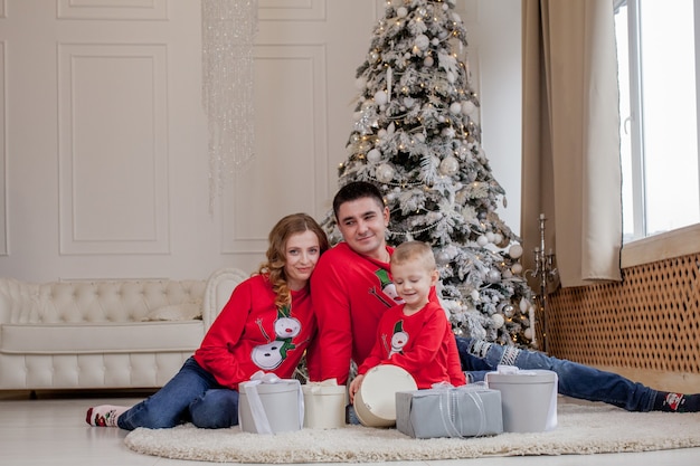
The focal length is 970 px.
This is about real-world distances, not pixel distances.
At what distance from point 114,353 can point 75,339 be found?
0.76ft

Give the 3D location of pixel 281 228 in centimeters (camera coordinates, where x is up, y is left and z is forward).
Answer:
(2, 24, 343)

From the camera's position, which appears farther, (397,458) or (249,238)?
(249,238)

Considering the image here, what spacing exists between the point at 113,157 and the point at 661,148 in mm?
3744

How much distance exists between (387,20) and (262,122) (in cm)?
156

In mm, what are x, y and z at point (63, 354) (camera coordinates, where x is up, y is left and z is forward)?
(-681, 1602, 5441)

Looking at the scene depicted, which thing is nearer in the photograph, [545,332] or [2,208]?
[545,332]

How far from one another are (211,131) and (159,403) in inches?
142

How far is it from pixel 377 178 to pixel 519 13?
224cm

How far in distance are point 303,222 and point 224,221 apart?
3.44 meters

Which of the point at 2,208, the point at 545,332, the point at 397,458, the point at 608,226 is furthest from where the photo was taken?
the point at 2,208

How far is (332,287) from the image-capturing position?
10.8 feet

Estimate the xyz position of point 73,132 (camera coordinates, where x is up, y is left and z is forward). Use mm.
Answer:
(700, 1925, 6777)

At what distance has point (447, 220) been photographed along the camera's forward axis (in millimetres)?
5125

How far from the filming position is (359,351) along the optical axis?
3.47m

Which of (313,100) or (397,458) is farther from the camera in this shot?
(313,100)

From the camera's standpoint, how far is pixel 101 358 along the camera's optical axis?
17.9ft

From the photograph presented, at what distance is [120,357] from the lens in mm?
5453

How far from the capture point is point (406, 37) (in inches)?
216

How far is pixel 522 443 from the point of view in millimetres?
2582

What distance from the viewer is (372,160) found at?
5.31 metres

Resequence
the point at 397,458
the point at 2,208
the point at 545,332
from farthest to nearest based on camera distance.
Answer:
the point at 2,208 → the point at 545,332 → the point at 397,458

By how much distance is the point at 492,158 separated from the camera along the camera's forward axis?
22.2ft
